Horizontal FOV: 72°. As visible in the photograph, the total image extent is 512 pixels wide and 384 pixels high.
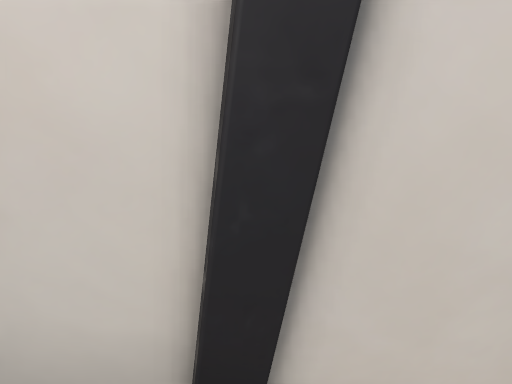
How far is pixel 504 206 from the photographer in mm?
225

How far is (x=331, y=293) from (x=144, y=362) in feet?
0.447

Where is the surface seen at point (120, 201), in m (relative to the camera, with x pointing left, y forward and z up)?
(0.071, 0.184, -0.005)

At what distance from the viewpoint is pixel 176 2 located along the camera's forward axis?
14.7cm

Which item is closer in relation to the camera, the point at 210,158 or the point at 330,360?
the point at 210,158

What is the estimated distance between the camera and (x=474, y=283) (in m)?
0.255

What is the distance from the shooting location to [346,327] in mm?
255

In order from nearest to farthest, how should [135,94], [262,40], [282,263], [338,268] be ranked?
[262,40], [135,94], [282,263], [338,268]

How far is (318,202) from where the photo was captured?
0.203 m

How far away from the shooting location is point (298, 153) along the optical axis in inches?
6.49

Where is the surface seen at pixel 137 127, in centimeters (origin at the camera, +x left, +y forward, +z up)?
(5.7, 16.8, 3.1)

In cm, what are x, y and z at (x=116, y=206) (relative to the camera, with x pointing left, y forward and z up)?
(7.3, 18.5, -0.8)

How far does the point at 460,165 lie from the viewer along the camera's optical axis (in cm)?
20.6

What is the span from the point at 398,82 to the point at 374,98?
0.045ft

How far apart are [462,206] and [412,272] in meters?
0.055

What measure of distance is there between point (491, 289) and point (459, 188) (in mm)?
102

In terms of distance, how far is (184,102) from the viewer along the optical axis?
16.6 cm

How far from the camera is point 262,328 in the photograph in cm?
21.4

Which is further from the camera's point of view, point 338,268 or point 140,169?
point 338,268

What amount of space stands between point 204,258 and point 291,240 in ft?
0.182

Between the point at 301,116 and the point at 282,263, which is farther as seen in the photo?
the point at 282,263

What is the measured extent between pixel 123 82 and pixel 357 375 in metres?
0.274

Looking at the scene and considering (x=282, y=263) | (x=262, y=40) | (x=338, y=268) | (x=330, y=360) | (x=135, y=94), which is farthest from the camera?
(x=330, y=360)
